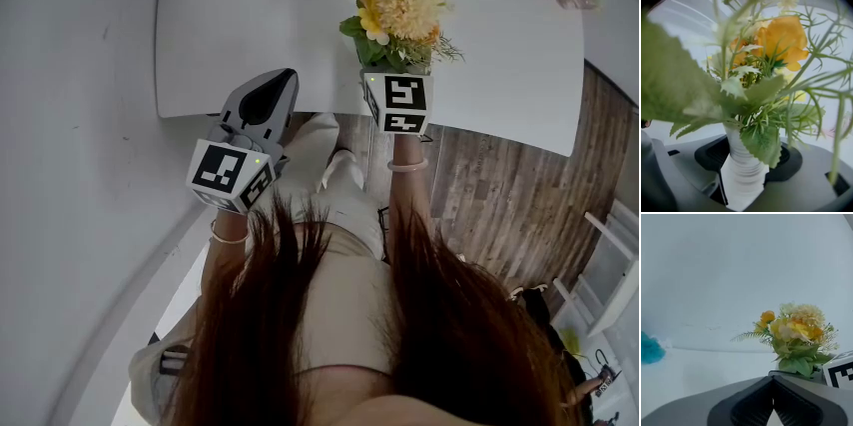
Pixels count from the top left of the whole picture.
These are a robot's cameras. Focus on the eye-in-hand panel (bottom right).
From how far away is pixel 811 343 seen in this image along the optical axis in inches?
7.62

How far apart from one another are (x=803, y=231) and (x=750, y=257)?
20.10 inches

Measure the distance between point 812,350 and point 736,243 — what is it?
601mm

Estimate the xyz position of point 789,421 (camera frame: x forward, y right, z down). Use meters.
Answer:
(0.072, 0.031, 0.085)

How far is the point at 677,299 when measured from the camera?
50.8 centimetres

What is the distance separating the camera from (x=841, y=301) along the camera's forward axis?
107.6cm

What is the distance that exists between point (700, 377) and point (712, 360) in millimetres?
143

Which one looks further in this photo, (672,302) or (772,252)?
(772,252)

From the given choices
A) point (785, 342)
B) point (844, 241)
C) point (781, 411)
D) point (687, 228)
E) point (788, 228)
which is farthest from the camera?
point (844, 241)

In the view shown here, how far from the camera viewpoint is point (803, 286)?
76.8cm

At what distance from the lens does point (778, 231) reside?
58.8 cm

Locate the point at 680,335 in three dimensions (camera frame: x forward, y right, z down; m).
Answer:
(0.549, -0.330, 0.079)

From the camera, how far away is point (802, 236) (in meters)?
0.66

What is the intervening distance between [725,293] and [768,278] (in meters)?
0.27

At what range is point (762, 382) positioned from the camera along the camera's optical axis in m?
0.09

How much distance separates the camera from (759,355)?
73.2cm

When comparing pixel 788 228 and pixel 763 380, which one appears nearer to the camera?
pixel 763 380
